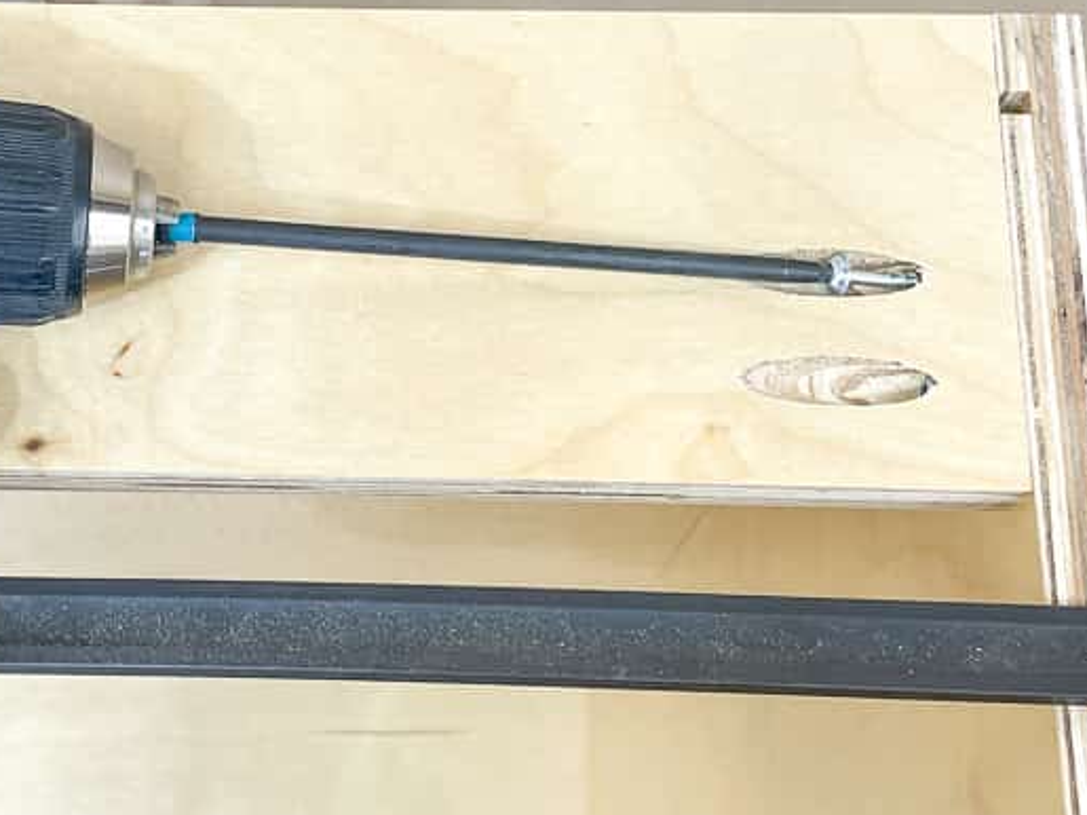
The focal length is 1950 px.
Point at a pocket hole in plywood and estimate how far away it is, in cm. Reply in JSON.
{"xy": [836, 381], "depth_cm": 35.0}
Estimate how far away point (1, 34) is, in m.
0.38
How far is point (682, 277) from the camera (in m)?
0.35
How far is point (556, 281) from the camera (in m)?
0.36
